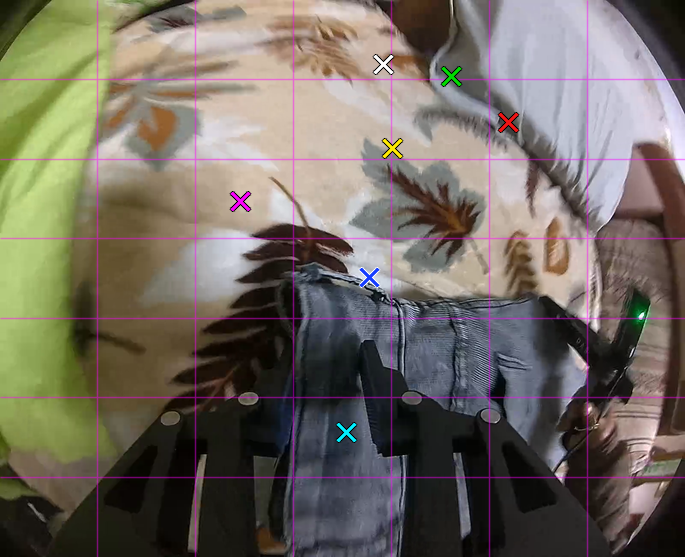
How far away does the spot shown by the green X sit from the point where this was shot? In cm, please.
roughly 26 cm
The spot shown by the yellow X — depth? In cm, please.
roughly 21 cm
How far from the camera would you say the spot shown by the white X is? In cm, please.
roughly 24 cm
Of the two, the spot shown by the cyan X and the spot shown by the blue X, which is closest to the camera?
the spot shown by the cyan X
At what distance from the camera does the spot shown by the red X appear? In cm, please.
roughly 29 cm
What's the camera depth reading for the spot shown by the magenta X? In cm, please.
roughly 15 cm
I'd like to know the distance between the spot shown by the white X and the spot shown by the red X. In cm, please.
roughly 22 cm
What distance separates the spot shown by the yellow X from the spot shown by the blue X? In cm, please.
roughly 12 cm
